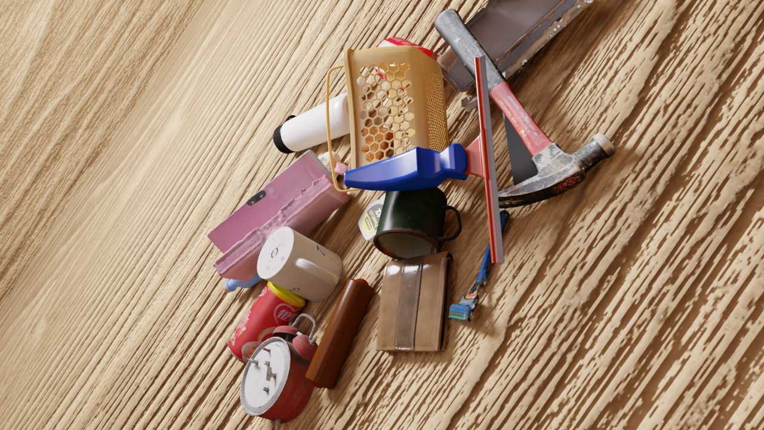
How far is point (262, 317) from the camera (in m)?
0.81
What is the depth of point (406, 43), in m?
0.86
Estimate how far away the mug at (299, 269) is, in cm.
81.0
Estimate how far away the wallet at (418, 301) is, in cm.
67.0
